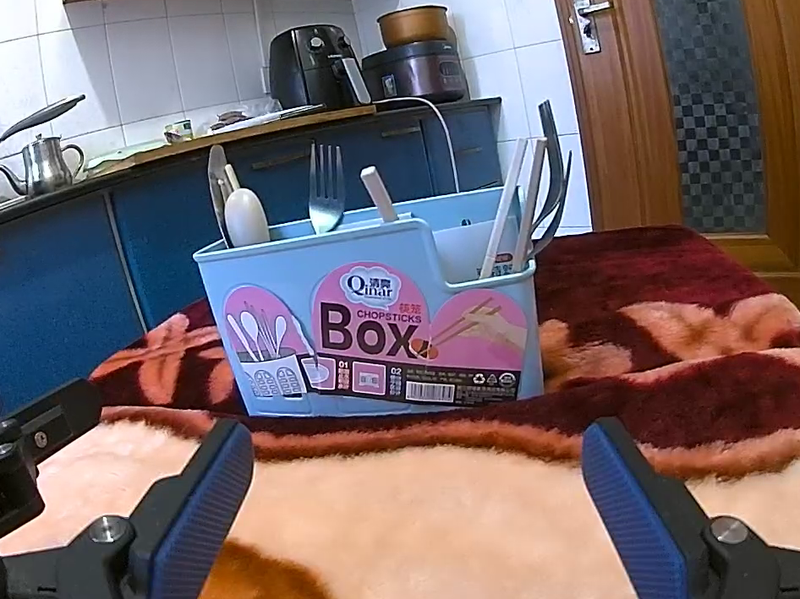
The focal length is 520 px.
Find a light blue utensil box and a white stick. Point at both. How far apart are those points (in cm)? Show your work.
Light blue utensil box: at (349, 321), depth: about 27.2 cm
White stick: at (528, 203), depth: about 23.4 cm
Difference in the image plane: about 10.3 cm
Depth difference = 27.2 - 23.4 = 3.8 cm
Total distance = sqrt(difference in the image plane^2 + depth difference^2) = sqrt(10.3^2 + 3.8^2) = 11.0 cm
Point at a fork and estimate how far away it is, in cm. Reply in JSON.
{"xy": [326, 157], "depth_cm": 30.5}
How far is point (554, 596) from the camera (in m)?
0.15
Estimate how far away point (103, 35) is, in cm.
107.9
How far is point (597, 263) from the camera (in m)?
0.46
